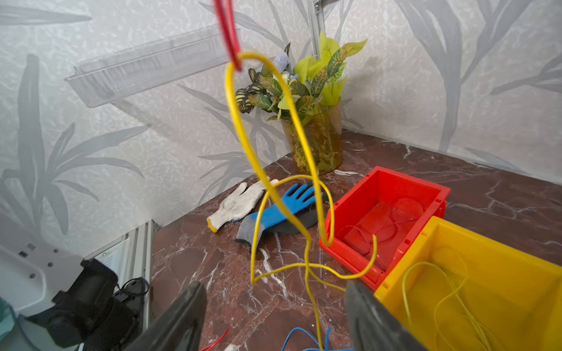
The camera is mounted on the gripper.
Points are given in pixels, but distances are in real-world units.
Euclidean distance the spot at (348,336) to the spot at (333,70)	435 mm
the spot at (109,283)-the spot at (471,64) closer to camera	the spot at (109,283)
true distance the spot at (462,238) to the spot at (347,218)	155 mm
the spot at (348,336) camera range	264 mm
camera depth of the spot at (347,218)	365 mm
the spot at (337,59) depth value	407 mm
